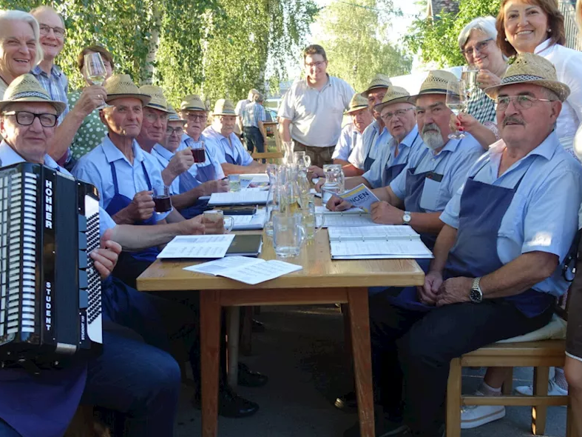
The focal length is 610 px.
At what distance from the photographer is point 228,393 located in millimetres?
3212

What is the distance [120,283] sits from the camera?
2913 millimetres

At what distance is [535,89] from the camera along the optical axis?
2500 millimetres

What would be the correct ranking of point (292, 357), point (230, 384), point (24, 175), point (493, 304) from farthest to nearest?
point (292, 357) → point (230, 384) → point (493, 304) → point (24, 175)

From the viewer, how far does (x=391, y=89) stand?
445 centimetres

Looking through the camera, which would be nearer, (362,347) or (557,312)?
(362,347)

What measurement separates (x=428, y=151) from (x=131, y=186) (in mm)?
1851

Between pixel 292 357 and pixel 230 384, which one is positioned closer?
pixel 230 384

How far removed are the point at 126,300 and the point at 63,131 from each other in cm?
102

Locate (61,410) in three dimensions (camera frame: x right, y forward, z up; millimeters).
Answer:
(-735, 1925, -615)

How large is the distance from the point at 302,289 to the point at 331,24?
3231cm

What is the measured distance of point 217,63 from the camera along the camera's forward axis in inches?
564

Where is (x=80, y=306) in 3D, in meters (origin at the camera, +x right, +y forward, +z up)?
(-0.65, 1.86, -0.27)

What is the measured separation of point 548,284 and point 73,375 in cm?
187

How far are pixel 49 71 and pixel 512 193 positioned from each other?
9.74ft

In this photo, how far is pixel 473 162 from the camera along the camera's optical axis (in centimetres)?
327

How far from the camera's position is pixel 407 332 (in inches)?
103

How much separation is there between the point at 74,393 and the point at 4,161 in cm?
107

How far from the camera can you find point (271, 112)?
56.8 ft

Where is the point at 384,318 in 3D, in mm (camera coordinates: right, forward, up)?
(460, 3007, -492)

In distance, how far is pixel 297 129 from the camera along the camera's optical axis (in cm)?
749

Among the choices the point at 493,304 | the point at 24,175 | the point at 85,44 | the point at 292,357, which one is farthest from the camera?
the point at 85,44

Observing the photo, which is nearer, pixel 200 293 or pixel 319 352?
pixel 200 293
